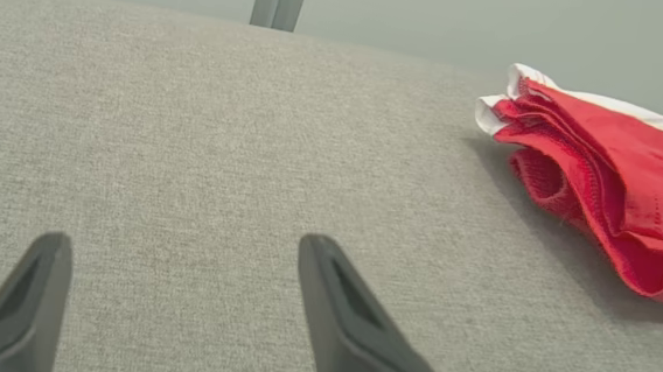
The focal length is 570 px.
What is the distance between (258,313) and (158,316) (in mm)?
40

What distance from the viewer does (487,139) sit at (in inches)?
15.96

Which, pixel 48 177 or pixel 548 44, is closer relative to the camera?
pixel 48 177

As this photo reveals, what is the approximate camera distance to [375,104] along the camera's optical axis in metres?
0.398

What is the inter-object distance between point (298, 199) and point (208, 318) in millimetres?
89

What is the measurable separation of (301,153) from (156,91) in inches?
3.57

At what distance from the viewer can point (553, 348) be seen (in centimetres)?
26.5

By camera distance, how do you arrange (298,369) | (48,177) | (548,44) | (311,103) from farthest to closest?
(548,44), (311,103), (48,177), (298,369)

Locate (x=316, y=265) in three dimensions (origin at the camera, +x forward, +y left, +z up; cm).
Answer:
(9.7, 0.2, -1.3)

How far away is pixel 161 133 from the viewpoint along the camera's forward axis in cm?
28.6

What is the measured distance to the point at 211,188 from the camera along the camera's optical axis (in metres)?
0.264

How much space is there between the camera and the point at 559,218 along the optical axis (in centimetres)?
34.1

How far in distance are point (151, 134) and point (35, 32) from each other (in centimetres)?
13.4

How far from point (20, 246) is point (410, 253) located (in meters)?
0.172

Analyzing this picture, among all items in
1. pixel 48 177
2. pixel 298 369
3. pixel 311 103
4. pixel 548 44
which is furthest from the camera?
pixel 548 44

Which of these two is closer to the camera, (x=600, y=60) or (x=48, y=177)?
(x=48, y=177)

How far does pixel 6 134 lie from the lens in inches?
9.56

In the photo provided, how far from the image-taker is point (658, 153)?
350 mm

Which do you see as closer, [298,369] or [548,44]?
[298,369]

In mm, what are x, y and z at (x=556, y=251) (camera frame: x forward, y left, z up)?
(322, -109, -33)

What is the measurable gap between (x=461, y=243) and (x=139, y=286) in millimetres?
160

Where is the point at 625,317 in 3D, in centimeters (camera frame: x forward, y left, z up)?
(29.9, -13.1, -6.1)

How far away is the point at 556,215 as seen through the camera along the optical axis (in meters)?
0.333
